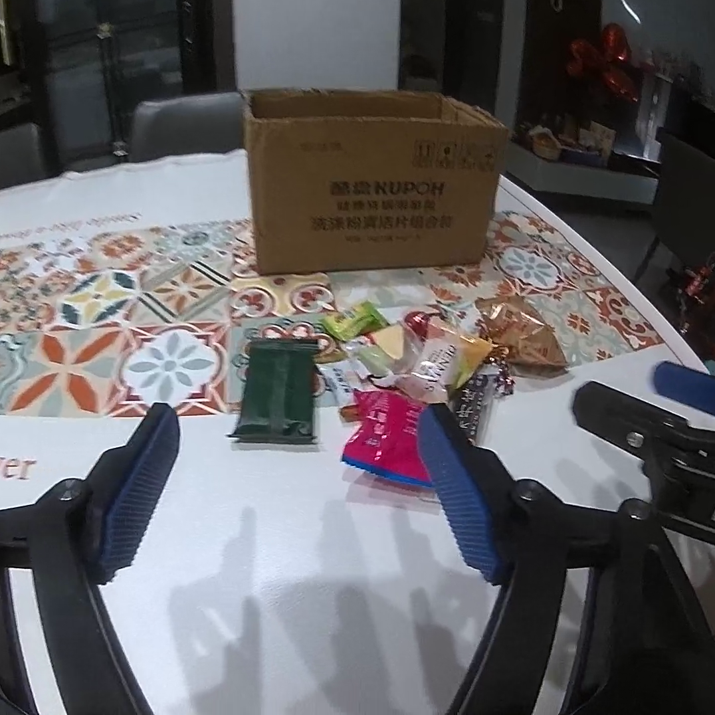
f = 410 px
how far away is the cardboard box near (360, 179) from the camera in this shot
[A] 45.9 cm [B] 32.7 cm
[B] 32.7 cm
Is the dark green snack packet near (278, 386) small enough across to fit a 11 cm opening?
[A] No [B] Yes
[B] Yes
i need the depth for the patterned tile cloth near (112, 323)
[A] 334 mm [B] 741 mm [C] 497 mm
[A] 334 mm
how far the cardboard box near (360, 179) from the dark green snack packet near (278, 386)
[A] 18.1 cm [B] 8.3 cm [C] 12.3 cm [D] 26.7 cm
[A] 18.1 cm
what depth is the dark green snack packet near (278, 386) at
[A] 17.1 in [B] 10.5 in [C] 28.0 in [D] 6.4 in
[B] 10.5 in
